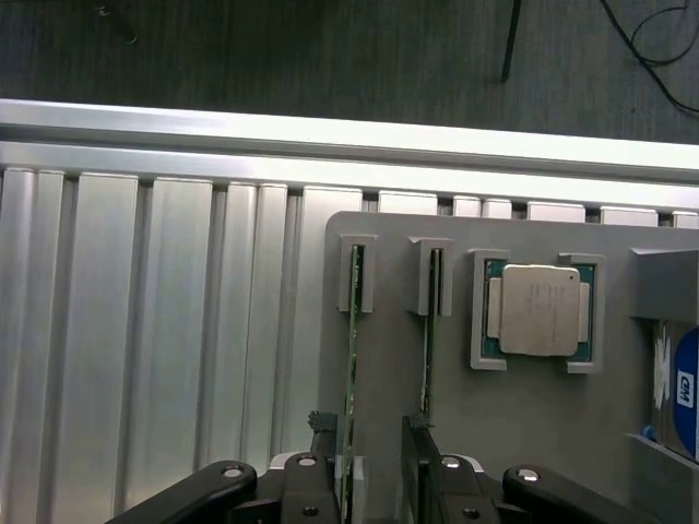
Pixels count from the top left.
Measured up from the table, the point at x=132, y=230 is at 0.0 cm.
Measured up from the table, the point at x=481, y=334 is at 1.6 cm.
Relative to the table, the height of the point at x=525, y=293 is 2.0 cm.
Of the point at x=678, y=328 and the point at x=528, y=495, the point at x=528, y=495 is higher.
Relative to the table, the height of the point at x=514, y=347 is 2.0 cm.
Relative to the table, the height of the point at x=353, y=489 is 2.5 cm.
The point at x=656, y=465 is 2.4 cm above the table.
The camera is 22.5 cm above the table.
